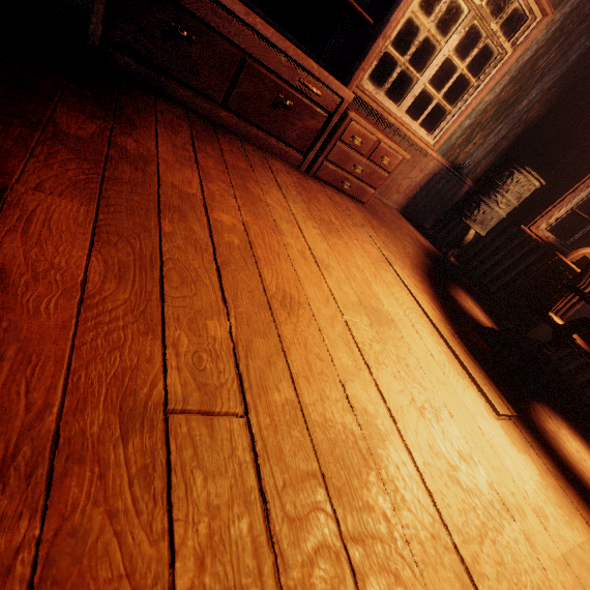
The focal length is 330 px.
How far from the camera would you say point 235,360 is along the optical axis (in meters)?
1.13

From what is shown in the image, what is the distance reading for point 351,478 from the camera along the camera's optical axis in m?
1.07

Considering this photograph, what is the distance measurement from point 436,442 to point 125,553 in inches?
51.2

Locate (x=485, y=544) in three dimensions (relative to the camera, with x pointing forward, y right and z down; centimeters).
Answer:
(122, 70, 92)

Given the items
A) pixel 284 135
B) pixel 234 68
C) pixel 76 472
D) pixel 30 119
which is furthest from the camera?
pixel 284 135

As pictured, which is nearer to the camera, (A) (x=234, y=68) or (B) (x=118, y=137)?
(B) (x=118, y=137)

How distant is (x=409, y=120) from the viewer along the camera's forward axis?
4026mm

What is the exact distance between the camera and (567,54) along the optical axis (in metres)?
4.07

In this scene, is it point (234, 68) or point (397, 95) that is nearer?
point (234, 68)

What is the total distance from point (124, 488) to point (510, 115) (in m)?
5.60

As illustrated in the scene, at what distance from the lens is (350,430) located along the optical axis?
1.22 metres

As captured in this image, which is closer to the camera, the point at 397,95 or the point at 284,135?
the point at 284,135

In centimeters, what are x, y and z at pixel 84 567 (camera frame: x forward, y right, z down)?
(57, -38, 50)

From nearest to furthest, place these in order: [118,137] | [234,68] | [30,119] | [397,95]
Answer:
[30,119], [118,137], [234,68], [397,95]

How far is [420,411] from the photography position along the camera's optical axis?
1590 mm

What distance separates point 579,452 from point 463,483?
1.70m

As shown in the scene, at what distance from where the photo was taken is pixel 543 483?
1799 millimetres

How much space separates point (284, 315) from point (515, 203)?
406cm

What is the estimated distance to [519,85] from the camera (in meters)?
4.18

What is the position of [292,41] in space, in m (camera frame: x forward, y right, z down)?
(3.12, -0.03, -2.34)

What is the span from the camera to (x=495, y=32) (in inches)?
142

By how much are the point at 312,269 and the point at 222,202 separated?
2.13 feet

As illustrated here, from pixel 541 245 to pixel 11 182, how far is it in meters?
5.05
